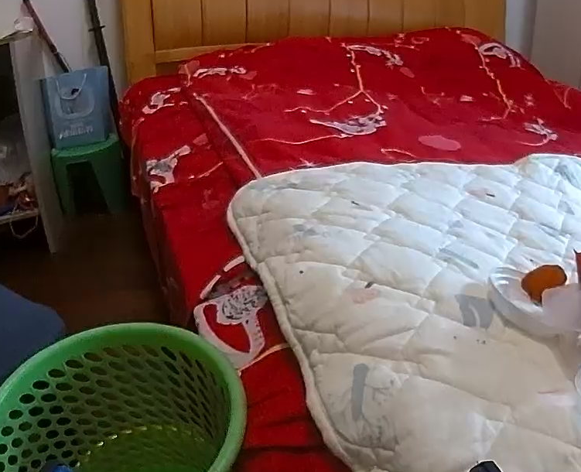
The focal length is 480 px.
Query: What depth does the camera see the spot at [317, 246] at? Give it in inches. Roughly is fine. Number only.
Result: 19
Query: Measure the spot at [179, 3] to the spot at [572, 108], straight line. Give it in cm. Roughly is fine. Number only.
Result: 143
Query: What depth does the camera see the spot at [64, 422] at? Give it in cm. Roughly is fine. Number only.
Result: 48
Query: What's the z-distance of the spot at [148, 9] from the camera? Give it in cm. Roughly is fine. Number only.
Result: 158
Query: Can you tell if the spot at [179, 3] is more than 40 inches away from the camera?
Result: Yes.
